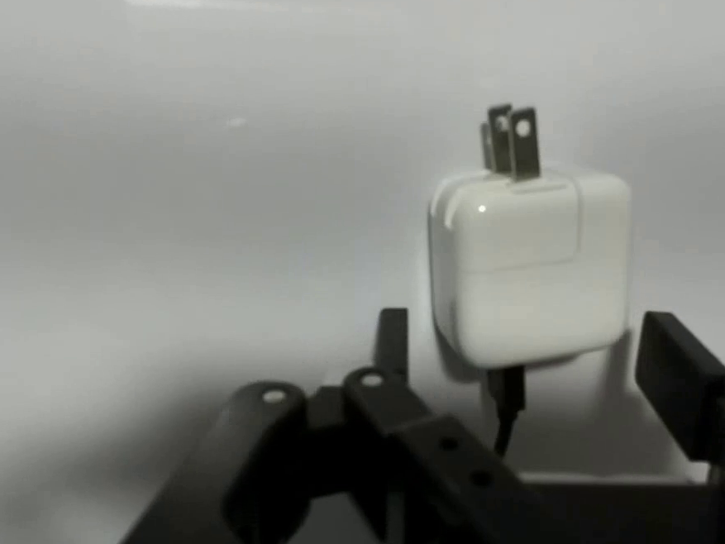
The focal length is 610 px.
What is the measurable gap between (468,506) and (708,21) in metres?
0.151

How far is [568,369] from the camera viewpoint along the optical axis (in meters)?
0.183

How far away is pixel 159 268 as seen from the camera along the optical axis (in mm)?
152

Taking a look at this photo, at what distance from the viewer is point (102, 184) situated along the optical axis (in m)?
0.144

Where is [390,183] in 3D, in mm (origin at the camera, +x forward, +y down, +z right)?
(157, -23, 7)

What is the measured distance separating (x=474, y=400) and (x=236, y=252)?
8.3 cm

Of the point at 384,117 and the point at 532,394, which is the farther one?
the point at 532,394

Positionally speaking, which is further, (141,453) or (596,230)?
(141,453)

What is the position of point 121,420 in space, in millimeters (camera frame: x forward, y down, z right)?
(163, 38, -61)

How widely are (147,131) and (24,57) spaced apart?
27mm

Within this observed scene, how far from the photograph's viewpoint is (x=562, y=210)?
134 millimetres

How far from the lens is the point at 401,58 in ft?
0.483

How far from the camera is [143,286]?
0.153m

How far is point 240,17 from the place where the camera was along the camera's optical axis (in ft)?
0.455

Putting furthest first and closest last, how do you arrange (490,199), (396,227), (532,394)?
1. (532,394)
2. (396,227)
3. (490,199)

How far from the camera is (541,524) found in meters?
0.074

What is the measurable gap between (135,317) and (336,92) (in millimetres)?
74

